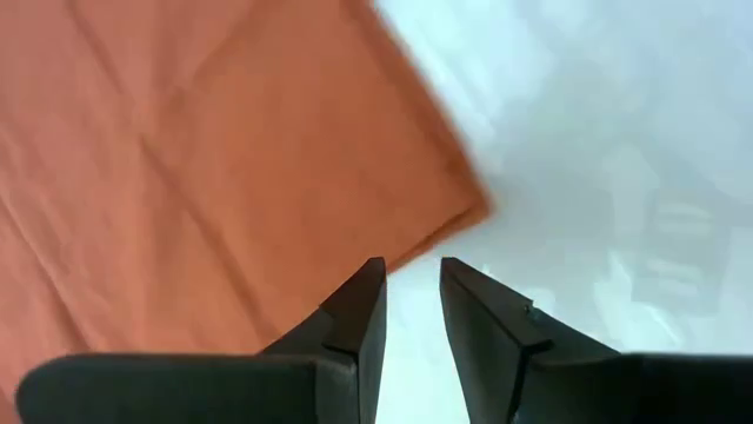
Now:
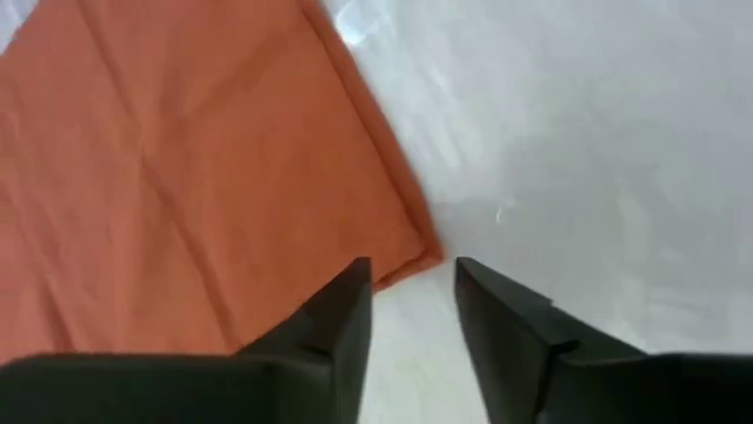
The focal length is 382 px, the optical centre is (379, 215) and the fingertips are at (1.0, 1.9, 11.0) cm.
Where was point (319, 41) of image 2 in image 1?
out of view
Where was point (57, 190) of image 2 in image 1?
[49, 185]
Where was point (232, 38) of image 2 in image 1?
out of view
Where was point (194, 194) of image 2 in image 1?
[203, 172]
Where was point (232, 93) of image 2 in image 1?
[236, 52]
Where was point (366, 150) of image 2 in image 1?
[395, 101]
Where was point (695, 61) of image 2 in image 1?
out of view
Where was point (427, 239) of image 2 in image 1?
[471, 193]
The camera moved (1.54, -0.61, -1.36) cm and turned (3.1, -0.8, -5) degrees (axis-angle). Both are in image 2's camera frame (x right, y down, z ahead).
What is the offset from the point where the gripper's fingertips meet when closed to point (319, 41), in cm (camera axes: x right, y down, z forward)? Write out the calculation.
Same point in image 1: out of view, so can't triangulate
Estimated depth ≈ 15.1 cm
Right of the camera = (x − centre x) × depth / focal length = (319 − 379) × 15.1 / 382 = -2.4 cm
Down from the camera = (y − centre y) × depth / focal length = (41 − 215) × 15.1 / 382 = -6.9 cm
Offset = (right, down, depth) − fingertips = (-2.4, -6.9, 15.1) − (1.0, 1.9, 11.0) = (-3.4, -8.8, 4.1) cm
Between the fingers? no
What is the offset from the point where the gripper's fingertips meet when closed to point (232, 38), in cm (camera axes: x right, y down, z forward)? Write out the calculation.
Same point in image 1: out of view, so can't triangulate
Estimated depth ≈ 16.7 cm
Right of the camera = (x − centre x) × depth / focal length = (232 − 379) × 16.7 / 382 = -6.4 cm
Down from the camera = (y − centre y) × depth / focal length = (38 − 215) × 16.7 / 382 = -7.7 cm
Offset = (right, down, depth) − fingertips = (-6.4, -7.7, 16.7) − (1.0, 1.9, 11.0) = (-7.4, -9.6, 5.7) cm
Between the fingers? no
